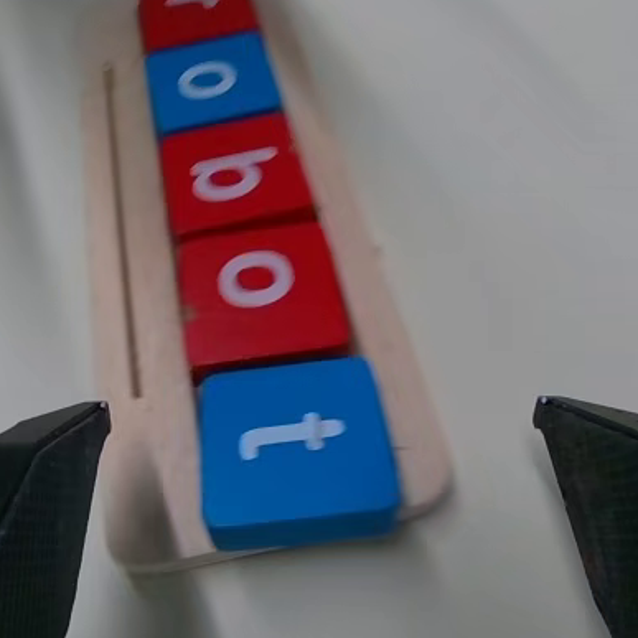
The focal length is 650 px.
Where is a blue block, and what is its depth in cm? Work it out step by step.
Location: (299, 472)
Endpoints: (202, 465), (389, 443)
Size in pixels = √((389 - 202)² + (465 - 443)²) = 188 px
True size ≈ 3.1 cm
Depth = focal length × true size / size in pixels = 650 × 3.1 / 188 = 10.7 cm
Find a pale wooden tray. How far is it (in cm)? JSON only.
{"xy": [149, 467], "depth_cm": 12.1}
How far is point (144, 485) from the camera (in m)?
0.120
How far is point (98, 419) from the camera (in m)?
0.096
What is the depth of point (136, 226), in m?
0.150
